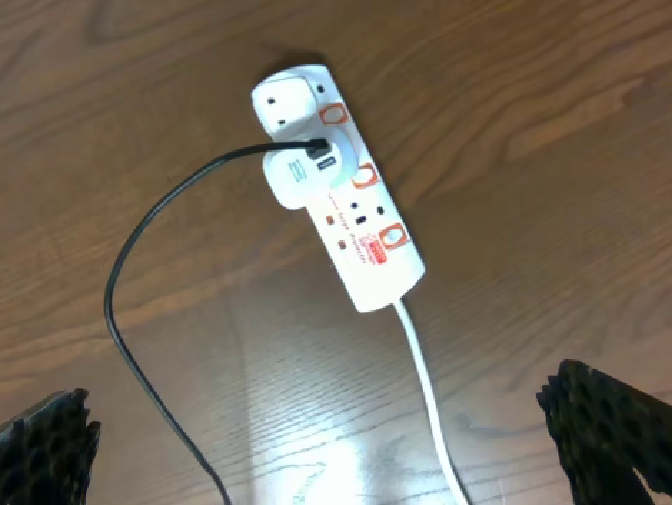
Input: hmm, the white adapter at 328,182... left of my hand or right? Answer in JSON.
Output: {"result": "right"}
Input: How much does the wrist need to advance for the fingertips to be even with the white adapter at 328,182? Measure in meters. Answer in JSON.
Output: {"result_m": 0.258}
